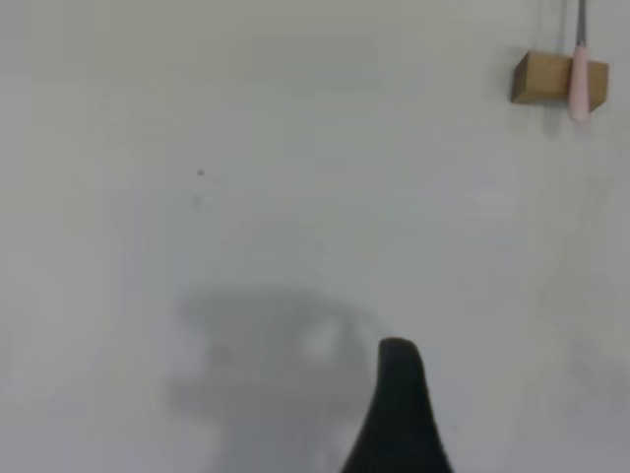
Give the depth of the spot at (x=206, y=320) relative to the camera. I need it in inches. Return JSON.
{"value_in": 17.5}
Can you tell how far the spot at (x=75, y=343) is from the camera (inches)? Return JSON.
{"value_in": 17.4}
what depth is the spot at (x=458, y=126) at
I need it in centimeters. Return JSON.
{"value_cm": 47.1}
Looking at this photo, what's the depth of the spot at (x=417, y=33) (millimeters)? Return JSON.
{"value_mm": 484}
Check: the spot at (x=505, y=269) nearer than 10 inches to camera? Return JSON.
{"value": false}
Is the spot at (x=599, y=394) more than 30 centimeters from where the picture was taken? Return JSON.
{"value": true}
